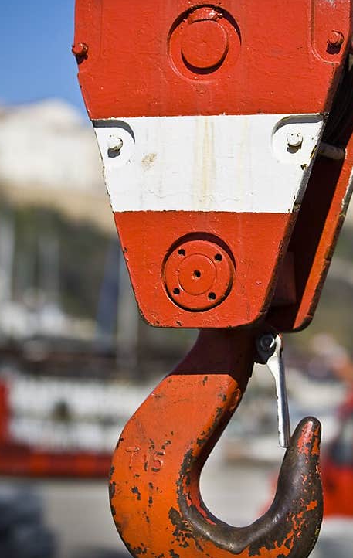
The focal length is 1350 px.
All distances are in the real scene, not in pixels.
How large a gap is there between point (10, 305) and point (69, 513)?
3989 centimetres

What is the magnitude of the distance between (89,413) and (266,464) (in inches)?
157

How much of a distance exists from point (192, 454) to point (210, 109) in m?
0.63

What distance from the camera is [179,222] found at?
8.12 ft

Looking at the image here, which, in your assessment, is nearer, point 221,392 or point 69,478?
point 221,392

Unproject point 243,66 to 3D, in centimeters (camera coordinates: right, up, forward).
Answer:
(12, 38, 242)

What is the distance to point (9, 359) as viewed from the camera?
25.5 meters

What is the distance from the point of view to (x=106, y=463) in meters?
18.8

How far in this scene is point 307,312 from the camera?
8.83 feet

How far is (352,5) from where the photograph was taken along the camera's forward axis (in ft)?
7.86

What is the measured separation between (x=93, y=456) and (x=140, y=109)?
1696cm

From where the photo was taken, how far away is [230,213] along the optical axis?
243 cm

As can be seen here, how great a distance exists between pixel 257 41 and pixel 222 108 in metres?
0.14

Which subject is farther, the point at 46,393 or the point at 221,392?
the point at 46,393

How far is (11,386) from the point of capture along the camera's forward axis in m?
24.3

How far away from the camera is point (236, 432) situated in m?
33.1

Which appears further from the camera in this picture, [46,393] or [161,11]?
[46,393]

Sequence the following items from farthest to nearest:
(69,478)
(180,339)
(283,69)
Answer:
(180,339) → (69,478) → (283,69)

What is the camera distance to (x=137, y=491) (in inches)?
97.9

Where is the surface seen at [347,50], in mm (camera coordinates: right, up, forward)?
(306, 410, 2405)

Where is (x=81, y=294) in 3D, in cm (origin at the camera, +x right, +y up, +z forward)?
(-544, -86, 7798)

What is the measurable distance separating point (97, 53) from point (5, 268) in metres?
52.7

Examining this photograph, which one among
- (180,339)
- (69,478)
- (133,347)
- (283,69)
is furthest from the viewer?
(180,339)
